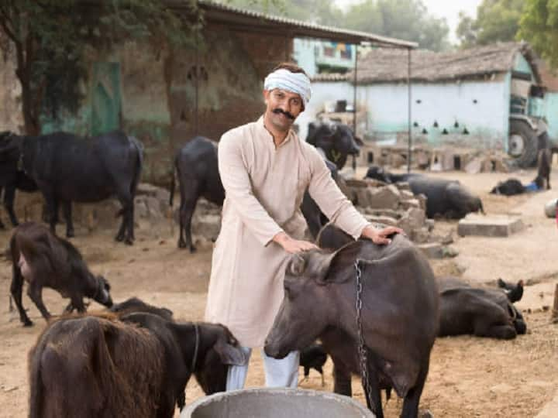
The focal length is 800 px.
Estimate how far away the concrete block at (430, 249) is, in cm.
1110.2
